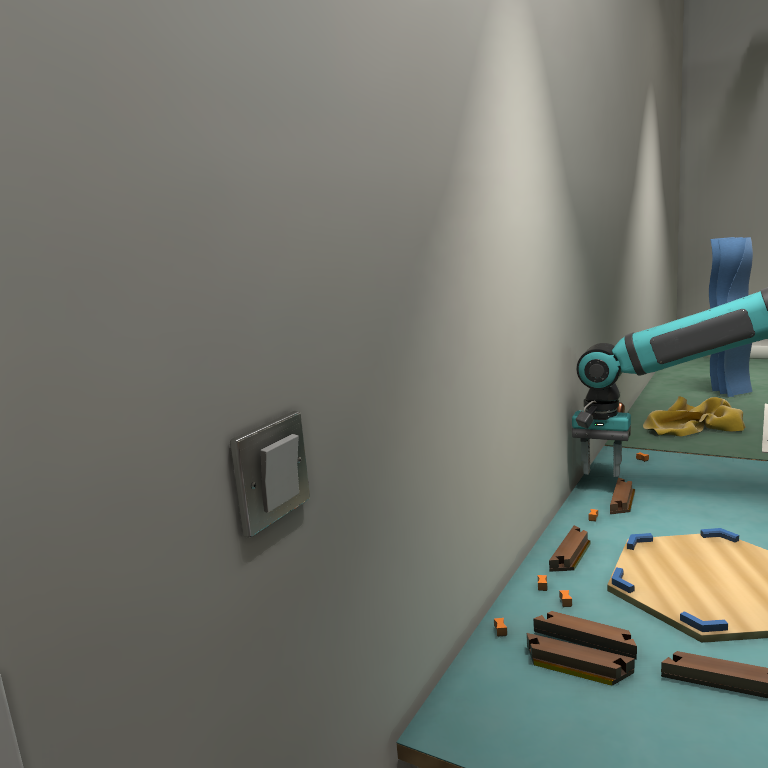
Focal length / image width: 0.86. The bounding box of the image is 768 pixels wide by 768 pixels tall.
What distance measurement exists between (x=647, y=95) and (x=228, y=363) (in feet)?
6.457

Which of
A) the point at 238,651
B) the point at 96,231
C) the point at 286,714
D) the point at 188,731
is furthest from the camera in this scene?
the point at 286,714

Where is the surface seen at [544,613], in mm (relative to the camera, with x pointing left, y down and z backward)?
(-243, 348, -1010)

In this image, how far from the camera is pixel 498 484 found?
107.4 centimetres

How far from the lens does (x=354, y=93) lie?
661 mm

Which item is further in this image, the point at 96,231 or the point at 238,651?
the point at 238,651

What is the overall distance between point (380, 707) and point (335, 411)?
1.206 ft

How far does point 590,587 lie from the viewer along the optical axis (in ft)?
3.505

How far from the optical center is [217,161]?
0.506 m

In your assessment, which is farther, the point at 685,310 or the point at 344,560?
the point at 685,310

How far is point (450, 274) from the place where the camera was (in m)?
0.876

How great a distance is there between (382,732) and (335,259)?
547 millimetres

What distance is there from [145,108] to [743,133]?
9.147ft

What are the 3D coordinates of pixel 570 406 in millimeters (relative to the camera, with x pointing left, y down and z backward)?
(-402, 49, -1436)

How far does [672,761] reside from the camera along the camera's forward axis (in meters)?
0.725

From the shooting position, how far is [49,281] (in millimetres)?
394

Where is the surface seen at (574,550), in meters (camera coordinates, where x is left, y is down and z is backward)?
(-0.327, 0.286, -1.143)

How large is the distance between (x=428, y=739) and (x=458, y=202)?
0.670m

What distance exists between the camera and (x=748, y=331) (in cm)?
118.8

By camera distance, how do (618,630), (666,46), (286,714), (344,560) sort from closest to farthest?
(286,714) < (344,560) < (618,630) < (666,46)

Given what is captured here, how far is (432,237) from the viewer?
0.825 m

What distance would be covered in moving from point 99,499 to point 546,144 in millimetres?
1036

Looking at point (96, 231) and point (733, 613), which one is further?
point (733, 613)
